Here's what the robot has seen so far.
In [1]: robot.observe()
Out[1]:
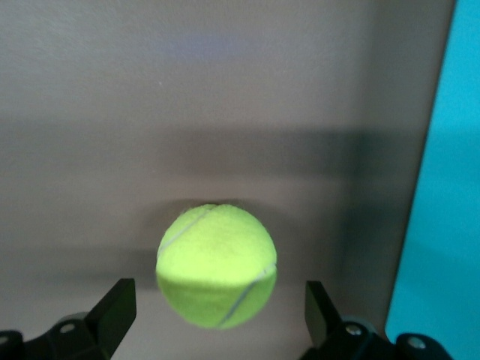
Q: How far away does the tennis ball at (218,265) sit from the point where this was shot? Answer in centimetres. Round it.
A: Looks like 15 cm.
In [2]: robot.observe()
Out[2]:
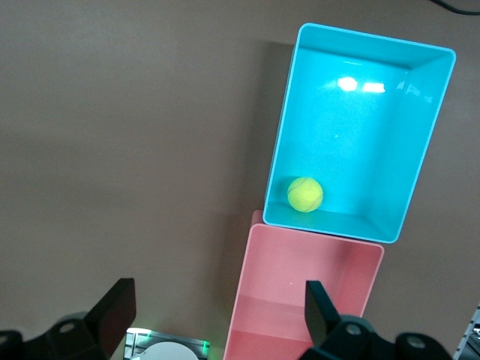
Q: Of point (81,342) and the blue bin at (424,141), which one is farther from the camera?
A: Probably the blue bin at (424,141).
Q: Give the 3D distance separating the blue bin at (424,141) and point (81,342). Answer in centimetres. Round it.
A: Approximately 52 cm.
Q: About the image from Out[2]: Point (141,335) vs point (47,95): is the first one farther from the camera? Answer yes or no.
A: yes
